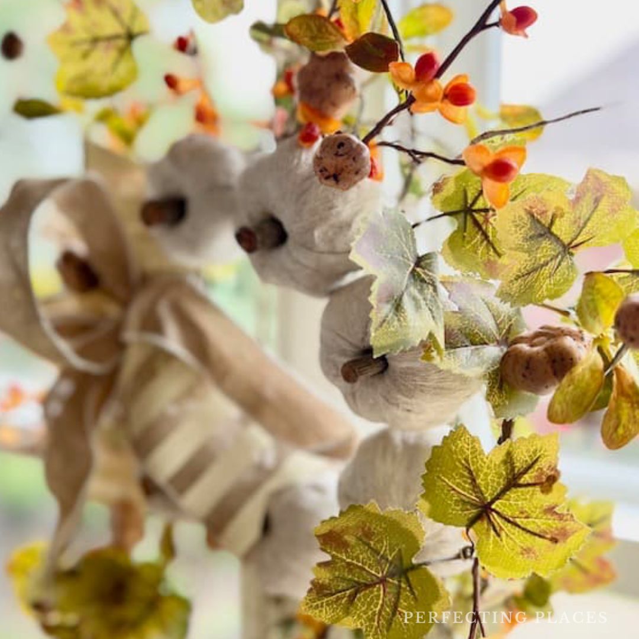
Would the grape leaf at (504, 502) be more than 40 centimeters from the camera in this shot?

yes

What is the depth value of the brown stem at (532, 126)? Use cm.

~51.2 centimeters

Find the depth of the point at (503, 397). Use cm.

~50.0 centimeters

